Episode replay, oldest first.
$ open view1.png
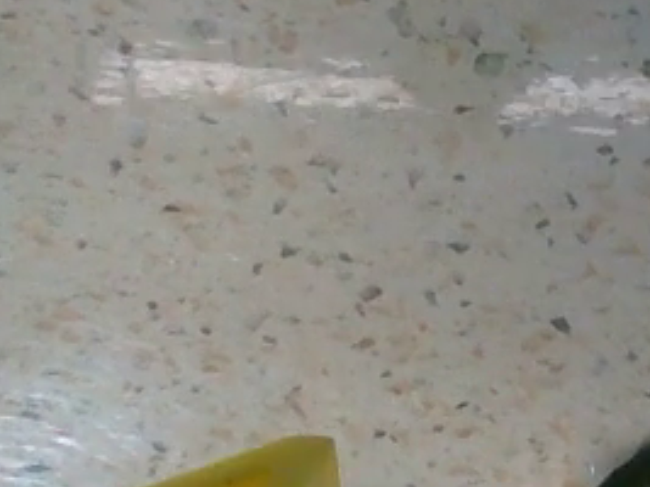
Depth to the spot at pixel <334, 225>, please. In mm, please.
127 millimetres
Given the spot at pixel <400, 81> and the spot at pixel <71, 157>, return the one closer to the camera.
The spot at pixel <400, 81>
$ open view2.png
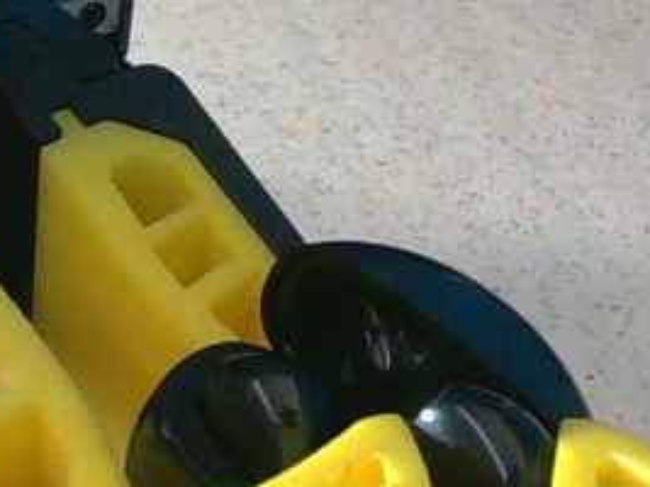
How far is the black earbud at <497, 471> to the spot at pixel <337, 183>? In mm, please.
358 millimetres
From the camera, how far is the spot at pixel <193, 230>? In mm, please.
135 millimetres
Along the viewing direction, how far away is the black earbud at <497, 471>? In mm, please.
85 millimetres
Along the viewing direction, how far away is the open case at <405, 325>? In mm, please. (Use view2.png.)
109 millimetres
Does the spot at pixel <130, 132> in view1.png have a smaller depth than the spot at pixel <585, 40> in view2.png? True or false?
True
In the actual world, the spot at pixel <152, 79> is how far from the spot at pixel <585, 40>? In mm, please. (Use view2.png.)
434 millimetres
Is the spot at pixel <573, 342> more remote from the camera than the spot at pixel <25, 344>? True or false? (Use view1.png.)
False
